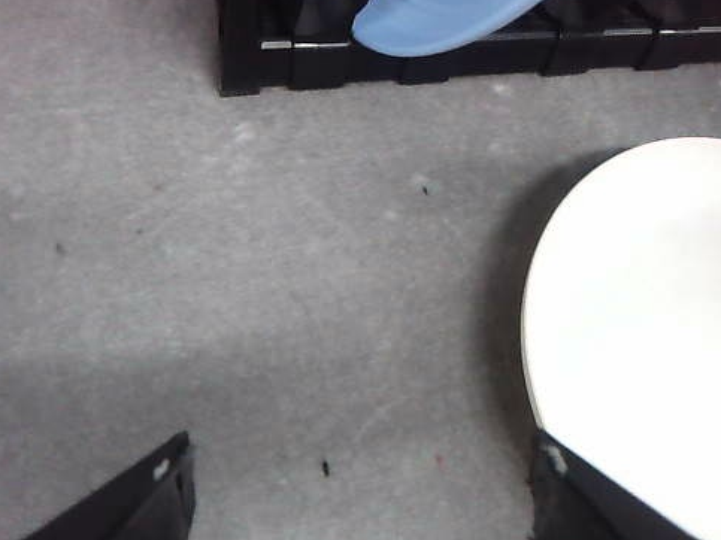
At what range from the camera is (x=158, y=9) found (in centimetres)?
29.8

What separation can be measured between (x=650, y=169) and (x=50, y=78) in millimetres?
254

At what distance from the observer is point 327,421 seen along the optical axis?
0.25m

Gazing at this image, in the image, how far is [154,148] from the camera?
274 millimetres

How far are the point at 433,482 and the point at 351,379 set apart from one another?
49mm

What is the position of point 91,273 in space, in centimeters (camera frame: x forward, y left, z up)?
(25.0, 9.9, -0.1)

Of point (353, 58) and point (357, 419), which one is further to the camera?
point (353, 58)

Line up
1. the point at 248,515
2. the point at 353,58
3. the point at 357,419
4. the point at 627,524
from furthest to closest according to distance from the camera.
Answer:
the point at 353,58 > the point at 357,419 > the point at 248,515 > the point at 627,524

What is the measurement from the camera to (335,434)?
0.25 m

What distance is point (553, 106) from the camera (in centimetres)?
32.9

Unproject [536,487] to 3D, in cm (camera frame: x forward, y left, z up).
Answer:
(11.4, -3.0, -3.7)

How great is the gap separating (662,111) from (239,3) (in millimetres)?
216

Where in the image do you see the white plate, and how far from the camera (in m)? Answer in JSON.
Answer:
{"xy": [685, 366], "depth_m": 0.286}

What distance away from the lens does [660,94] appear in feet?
1.14

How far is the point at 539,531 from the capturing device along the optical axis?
11.4 centimetres

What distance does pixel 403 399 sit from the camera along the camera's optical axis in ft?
0.85

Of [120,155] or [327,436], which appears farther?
[120,155]

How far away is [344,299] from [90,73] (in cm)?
13.8
